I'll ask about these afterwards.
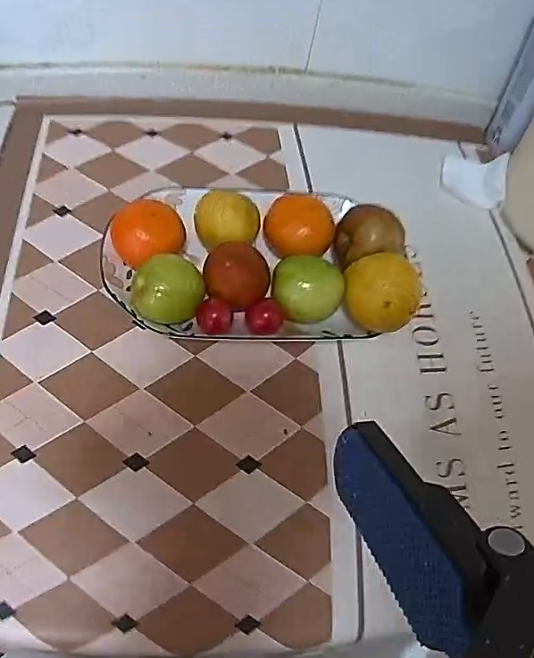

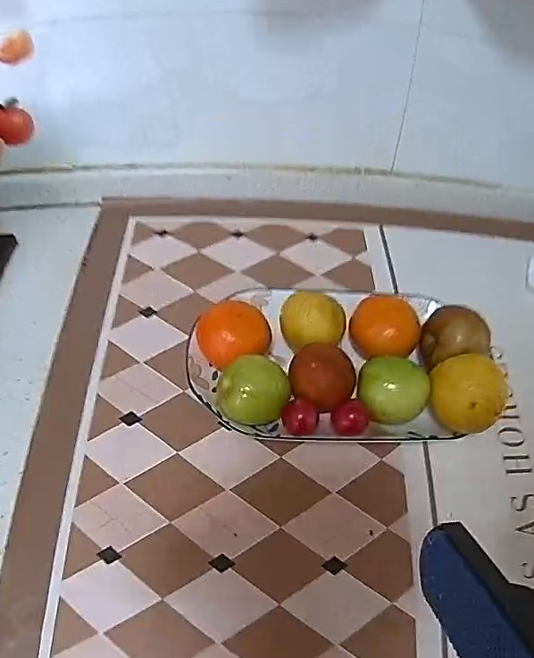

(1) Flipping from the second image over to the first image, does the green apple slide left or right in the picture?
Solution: left
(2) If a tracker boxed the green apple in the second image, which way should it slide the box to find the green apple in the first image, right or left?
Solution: left
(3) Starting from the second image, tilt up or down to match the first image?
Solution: down
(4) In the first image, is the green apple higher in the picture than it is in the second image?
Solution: yes
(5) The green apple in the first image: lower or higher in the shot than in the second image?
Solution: higher
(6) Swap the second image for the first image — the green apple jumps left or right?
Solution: left
